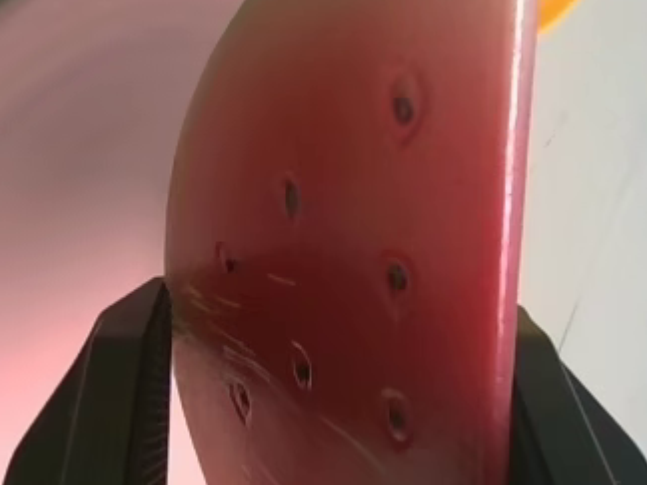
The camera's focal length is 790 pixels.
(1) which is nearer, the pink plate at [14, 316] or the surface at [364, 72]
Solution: The surface at [364, 72], it seems.
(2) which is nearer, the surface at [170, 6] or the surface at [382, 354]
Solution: The surface at [382, 354], it seems.
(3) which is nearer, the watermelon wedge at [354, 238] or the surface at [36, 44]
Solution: The watermelon wedge at [354, 238], it seems.
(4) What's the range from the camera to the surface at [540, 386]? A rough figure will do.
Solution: Roughly 10 cm from the viewpoint.
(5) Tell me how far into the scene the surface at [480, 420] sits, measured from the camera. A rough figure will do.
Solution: The camera is 9 cm from the surface at [480, 420].
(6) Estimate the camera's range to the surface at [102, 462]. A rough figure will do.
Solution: It's about 8 cm away.
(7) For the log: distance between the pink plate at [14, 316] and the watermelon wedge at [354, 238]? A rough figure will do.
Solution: About 9 cm, straight-line.
